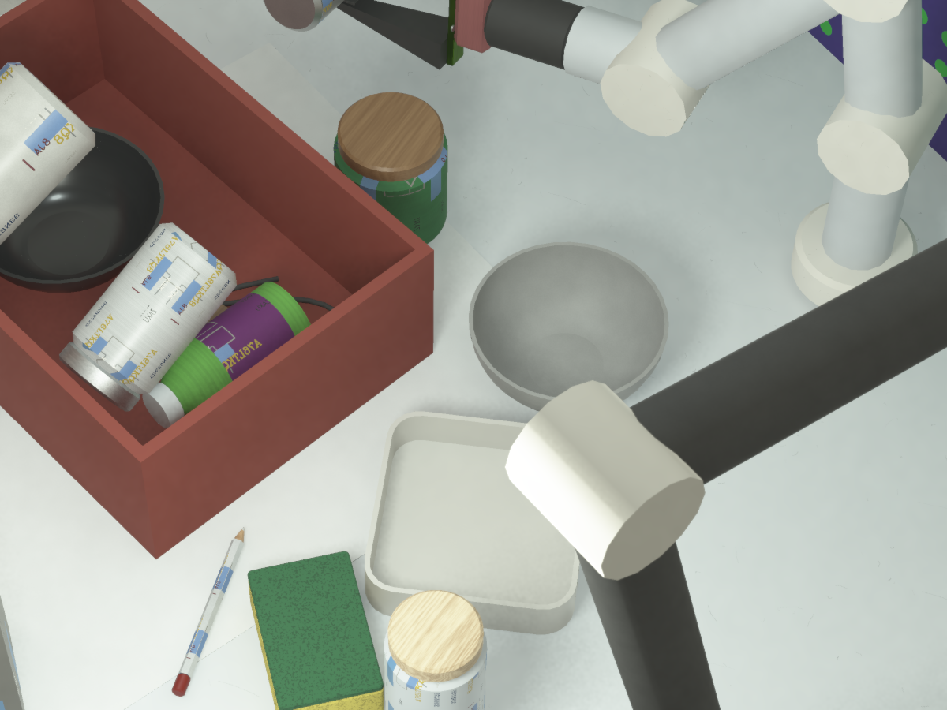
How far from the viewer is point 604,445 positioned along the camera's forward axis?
1.091 metres

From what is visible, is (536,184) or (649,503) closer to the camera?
(649,503)

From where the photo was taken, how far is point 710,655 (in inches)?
66.66

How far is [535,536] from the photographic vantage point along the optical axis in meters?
1.742

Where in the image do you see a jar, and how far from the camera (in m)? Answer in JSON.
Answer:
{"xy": [147, 316], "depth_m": 1.714}

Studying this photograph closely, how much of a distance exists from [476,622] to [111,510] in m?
0.334

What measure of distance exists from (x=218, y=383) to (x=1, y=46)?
32.6 cm

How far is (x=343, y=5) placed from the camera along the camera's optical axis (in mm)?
1938

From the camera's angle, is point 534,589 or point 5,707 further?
point 534,589

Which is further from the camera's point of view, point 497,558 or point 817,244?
point 817,244

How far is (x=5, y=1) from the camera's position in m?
2.954

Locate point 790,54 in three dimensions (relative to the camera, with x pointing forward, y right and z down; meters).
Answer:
(2.020, 0.254, -0.242)

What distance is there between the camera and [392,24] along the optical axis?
191.8 centimetres

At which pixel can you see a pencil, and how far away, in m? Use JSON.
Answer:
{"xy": [208, 615], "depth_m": 1.694}

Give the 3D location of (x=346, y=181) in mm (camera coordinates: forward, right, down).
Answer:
(1776, -90, -123)

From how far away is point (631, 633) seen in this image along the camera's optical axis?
1.220m

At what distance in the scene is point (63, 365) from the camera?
1.821 m

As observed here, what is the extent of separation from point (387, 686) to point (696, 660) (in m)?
0.323

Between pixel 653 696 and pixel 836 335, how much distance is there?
243 mm
